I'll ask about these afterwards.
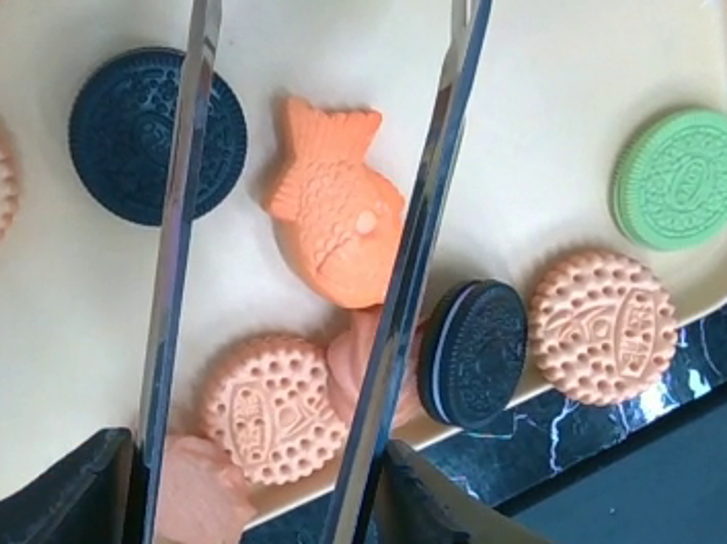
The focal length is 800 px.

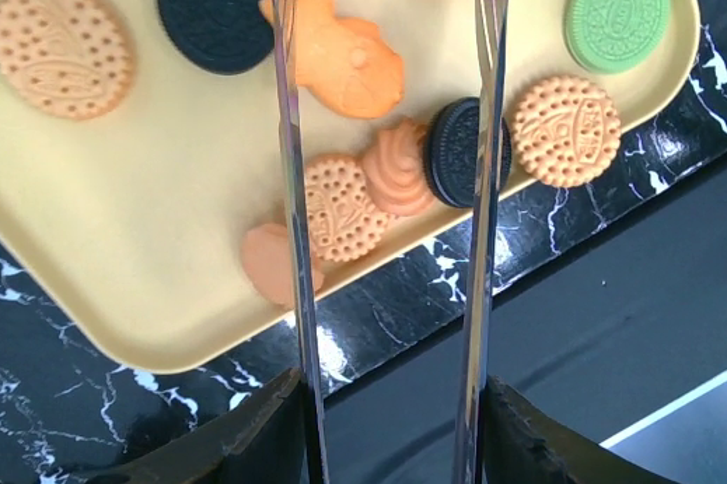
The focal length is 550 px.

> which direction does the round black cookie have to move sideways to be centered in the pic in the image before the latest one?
Left.
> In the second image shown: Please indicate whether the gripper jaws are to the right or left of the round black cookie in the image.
Right.
